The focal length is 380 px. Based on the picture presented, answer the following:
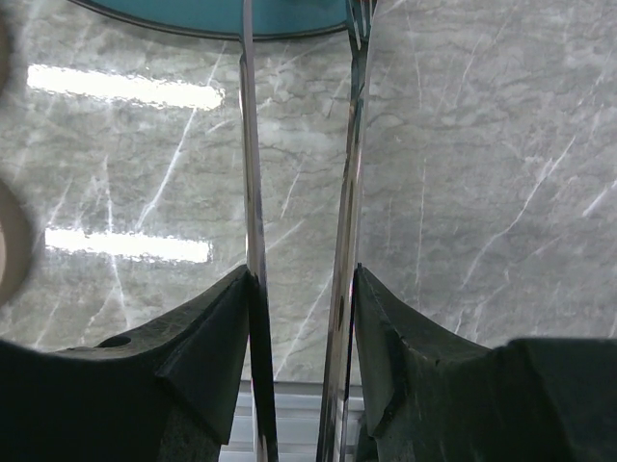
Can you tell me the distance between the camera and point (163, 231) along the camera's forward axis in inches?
9.72

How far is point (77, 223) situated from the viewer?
24.1cm

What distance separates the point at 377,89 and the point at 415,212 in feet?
0.279

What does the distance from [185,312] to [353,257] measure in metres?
0.170

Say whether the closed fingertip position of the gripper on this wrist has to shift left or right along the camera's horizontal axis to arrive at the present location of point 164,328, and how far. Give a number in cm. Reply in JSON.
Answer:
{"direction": "left", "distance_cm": 2.9}

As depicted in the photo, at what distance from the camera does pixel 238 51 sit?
23.3 cm

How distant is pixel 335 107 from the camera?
0.801 ft

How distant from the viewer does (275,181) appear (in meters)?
0.248

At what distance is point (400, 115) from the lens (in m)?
0.249

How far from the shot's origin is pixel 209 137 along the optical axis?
240 millimetres

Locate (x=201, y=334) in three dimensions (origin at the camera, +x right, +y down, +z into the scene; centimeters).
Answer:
(-2.6, 2.4, 8.5)

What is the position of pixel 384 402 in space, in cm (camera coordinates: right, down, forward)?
(1.4, 3.7, 7.9)

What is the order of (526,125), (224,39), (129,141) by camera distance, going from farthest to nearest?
(526,125) > (129,141) > (224,39)

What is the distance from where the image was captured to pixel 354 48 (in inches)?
9.24

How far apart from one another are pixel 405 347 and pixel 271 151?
0.193 metres

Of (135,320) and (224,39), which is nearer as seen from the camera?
(224,39)

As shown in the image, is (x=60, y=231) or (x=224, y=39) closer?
(x=224, y=39)

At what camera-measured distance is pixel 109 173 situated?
9.37 inches

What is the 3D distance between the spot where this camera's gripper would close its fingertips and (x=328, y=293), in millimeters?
119

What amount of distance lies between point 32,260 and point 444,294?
0.279 meters

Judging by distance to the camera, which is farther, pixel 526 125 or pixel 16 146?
pixel 526 125

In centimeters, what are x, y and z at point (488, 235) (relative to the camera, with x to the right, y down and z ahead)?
(12.2, 0.5, 26.8)

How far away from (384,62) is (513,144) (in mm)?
106

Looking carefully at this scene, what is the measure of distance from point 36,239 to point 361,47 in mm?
240

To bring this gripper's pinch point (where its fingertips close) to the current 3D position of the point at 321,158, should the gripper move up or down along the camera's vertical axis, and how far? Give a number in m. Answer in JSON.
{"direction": "up", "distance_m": 0.065}

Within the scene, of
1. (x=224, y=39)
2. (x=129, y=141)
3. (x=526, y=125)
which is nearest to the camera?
(x=224, y=39)

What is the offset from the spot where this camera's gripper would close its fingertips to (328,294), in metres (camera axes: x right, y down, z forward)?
(0.014, 0.027, 0.115)
